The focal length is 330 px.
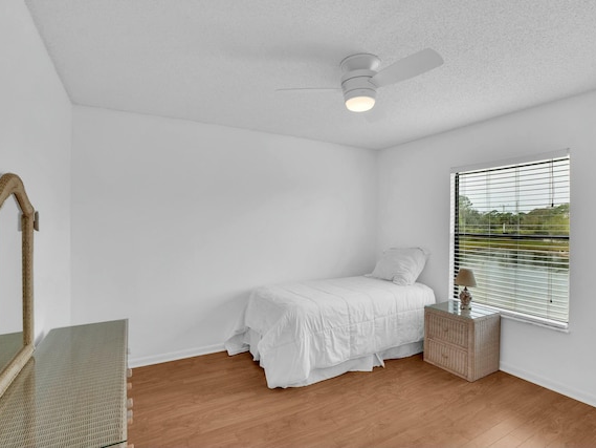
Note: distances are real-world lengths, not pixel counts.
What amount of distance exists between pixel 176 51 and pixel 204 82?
17.0 inches

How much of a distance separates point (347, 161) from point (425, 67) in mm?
2672

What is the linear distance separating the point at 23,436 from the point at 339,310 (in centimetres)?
237

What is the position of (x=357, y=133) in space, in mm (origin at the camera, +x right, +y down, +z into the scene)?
(693, -1050, 3826)

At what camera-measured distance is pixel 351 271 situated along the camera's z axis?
4.47 metres

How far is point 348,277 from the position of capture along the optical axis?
4.26 m

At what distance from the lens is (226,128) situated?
3.52 m

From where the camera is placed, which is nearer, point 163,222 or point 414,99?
point 414,99

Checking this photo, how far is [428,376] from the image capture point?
304 cm

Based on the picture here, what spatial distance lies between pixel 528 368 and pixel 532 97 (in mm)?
2340

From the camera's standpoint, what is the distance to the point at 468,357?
2.95 m

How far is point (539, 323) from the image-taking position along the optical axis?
114 inches

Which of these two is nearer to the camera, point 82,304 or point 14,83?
point 14,83

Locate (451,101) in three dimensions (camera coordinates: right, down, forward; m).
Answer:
(1.29, -1.03, 2.77)

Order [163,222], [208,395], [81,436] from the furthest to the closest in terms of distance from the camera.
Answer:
[163,222], [208,395], [81,436]

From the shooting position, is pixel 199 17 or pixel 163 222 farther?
pixel 163 222

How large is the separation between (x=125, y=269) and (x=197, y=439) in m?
1.68

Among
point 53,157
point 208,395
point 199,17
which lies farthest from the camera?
point 208,395

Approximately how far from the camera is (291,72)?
7.35ft

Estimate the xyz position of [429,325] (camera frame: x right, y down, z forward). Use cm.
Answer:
(134, 103, 335)

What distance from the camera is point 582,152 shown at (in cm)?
264

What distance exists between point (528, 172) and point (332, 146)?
2.15 meters

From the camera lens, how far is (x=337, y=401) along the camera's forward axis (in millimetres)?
2580
